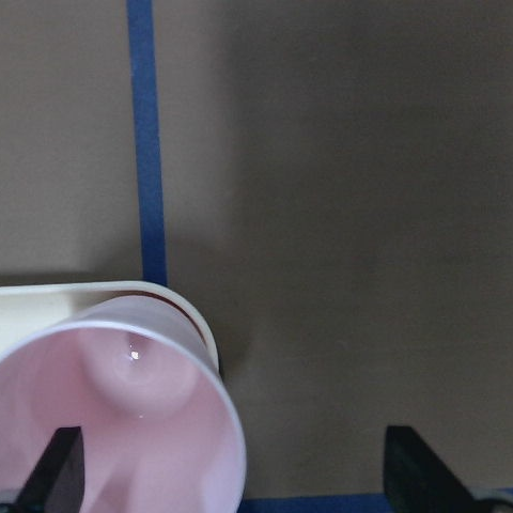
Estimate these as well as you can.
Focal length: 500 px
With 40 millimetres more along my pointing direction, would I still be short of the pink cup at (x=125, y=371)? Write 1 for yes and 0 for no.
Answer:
1
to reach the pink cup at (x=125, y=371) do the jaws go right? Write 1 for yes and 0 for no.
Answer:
0
